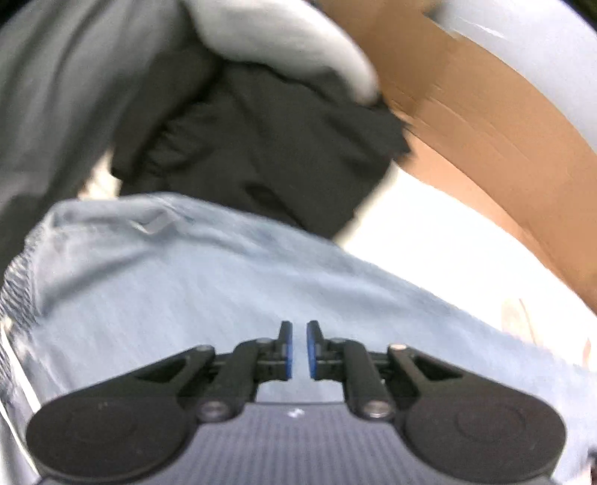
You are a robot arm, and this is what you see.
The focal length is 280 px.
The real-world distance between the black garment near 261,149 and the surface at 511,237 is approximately 365 millimeters.
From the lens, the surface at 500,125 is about 330 millimeters away.
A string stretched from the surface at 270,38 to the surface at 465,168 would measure 413 millimeters.
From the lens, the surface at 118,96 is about 194 millimeters away.
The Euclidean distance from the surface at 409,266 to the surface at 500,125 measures 338 millimeters.
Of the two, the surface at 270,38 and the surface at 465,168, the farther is the surface at 465,168.
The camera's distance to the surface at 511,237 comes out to 316 millimeters.
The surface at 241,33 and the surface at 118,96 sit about 133 millimeters from each other.
